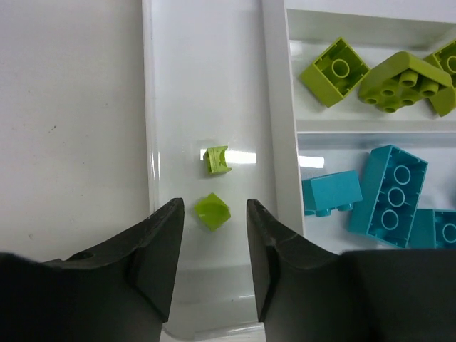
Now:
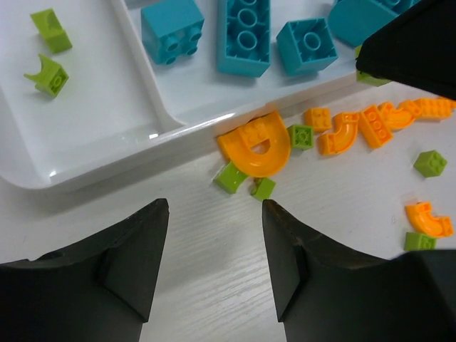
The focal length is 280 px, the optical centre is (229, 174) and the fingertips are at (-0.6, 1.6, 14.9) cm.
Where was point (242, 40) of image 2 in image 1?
[385, 218]
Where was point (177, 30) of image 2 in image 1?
[336, 206]
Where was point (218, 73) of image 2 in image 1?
[346, 231]
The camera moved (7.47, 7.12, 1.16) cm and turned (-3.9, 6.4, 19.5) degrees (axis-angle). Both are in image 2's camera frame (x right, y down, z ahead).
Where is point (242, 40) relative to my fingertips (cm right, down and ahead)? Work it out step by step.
Same point in image 1: (385, 218)
Lens distortion: small
Without the rotation = (385, 218) rotated by (3.9, -6.4, -19.5) degrees = (349, 151)
Shift in y = 151 − 40 = 111 px
Pixels from centre = 151 − 174 = -23 px
Depth = (focal length × move down − pixels from centre × move ahead) / shift = (280 × 7.12 − (-23) × 1.16) / 111 = (1993.6 − (-26.68)) / 111 = 2020.28 / 111 = 18.2 cm
Right of the camera = (x − centre x) × depth / focal length = (242 − 229) × 18.2 / 280 = 0.8 cm
Down from the camera = (y − centre y) × depth / focal length = (40 − 174) × 18.2 / 280 = -8.7 cm
From the fingertips = (right, down, depth) − fingertips = (0.8, -8.7, 18.2) − (-0.6, 1.6, 14.9) = (1.4, -10.3, 3.3) cm
Between the fingers? no
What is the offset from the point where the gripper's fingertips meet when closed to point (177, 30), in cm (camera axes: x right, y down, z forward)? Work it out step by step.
Same point in image 1: (336, 206)
Lens distortion: small
Without the rotation = (336, 206) rotated by (3.9, -6.4, -19.5) degrees = (303, 155)
Shift in x = 303 − 177 = 126 px
Pixels from centre = 303 − 229 = 74 px
Depth = (focal length × move right − pixels from centre × move ahead) / shift = (280 × 7.47 − 74 × 1.16) / 126 = (2091.6 − 85.84) / 126 = 2005.76 / 126 = 15.9 cm
Right of the camera = (x − centre x) × depth / focal length = (177 − 229) × 15.9 / 280 = -3.0 cm
Down from the camera = (y − centre y) × depth / focal length = (30 − 174) × 15.9 / 280 = -8.2 cm
From the fingertips = (right, down, depth) − fingertips = (-3.0, -8.2, 15.9) − (-0.6, 1.6, 14.9) = (-2.4, -9.8, 1.0) cm
Between the fingers? no
